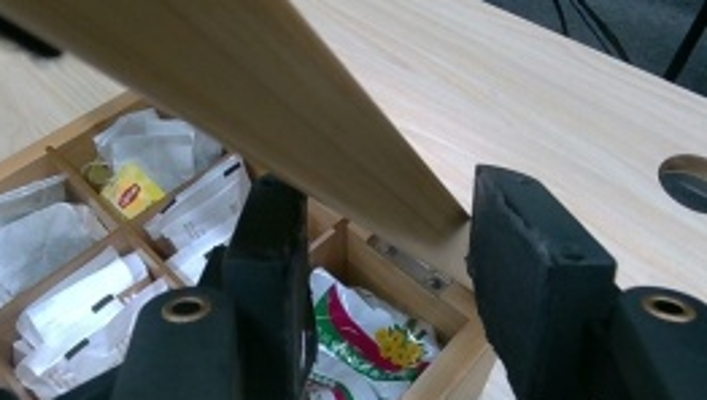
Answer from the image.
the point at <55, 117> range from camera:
16.1 in.
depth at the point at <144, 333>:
2.5 in.
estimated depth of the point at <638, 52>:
57.6 in.
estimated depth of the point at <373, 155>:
3.2 in.
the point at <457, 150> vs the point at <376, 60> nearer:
The point at <457, 150>.
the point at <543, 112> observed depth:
16.3 in.
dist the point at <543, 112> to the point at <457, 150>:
3.0 in.
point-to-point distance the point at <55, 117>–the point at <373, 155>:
15.6 in.
